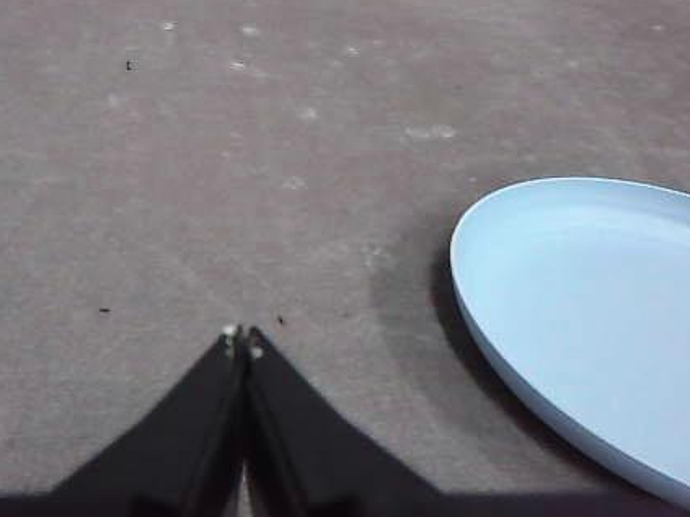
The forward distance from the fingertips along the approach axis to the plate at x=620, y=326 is 16.9 cm.
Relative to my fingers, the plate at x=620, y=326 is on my right.
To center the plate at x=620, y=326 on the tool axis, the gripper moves 16.4 cm to the right and 9.2 cm down.
